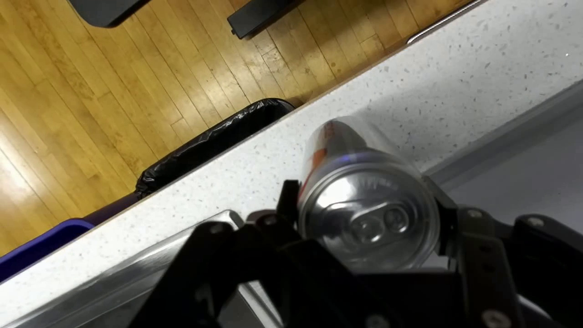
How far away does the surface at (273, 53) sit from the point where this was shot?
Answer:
The depth is 1023 mm.
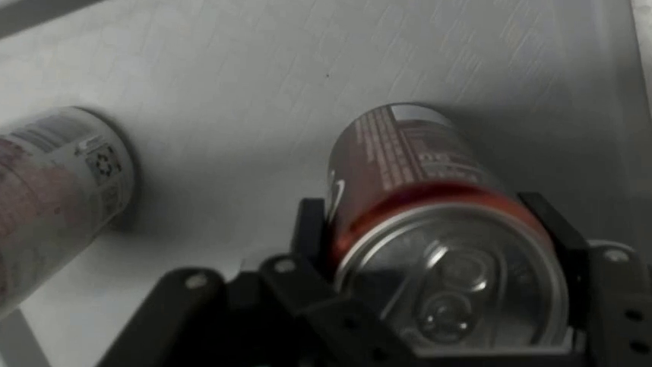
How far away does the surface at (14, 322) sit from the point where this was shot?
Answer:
The depth is 268 mm.
